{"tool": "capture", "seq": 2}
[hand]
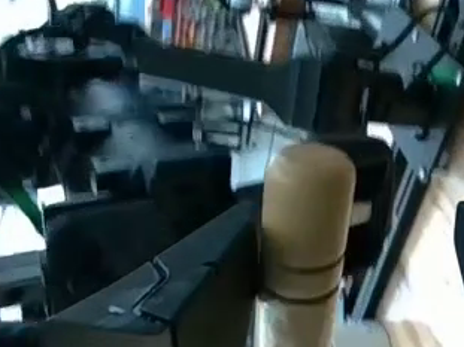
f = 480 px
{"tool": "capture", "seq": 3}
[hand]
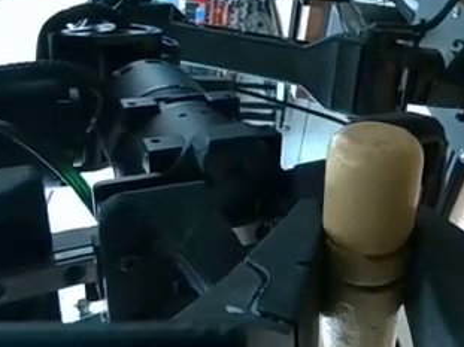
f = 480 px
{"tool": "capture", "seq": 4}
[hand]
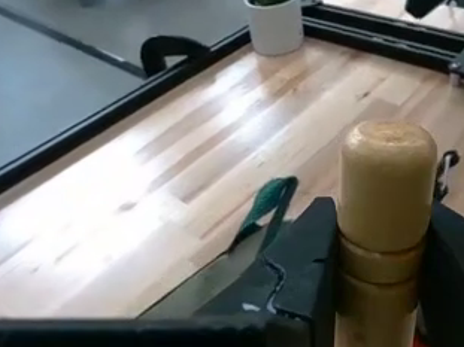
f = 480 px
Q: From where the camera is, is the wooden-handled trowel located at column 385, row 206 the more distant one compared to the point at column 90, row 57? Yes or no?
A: no
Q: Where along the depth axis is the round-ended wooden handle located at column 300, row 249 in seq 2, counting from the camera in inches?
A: 4 inches
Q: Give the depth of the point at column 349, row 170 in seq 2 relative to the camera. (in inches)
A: 4 inches
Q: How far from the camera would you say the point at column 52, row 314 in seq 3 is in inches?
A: 7 inches
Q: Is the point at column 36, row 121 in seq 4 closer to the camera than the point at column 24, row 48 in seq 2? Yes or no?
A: no
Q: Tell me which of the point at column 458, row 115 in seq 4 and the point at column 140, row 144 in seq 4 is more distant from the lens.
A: the point at column 140, row 144 in seq 4
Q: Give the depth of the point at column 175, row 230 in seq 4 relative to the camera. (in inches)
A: 18 inches
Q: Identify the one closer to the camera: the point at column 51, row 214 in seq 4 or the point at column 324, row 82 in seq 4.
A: the point at column 51, row 214 in seq 4
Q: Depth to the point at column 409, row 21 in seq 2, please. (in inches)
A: 19 inches
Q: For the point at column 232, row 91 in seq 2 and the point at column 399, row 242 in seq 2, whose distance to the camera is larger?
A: the point at column 399, row 242 in seq 2
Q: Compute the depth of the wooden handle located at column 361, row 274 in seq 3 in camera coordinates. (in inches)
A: 3 inches
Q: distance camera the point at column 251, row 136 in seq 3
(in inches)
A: 7 inches
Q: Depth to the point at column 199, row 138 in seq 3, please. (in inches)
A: 7 inches
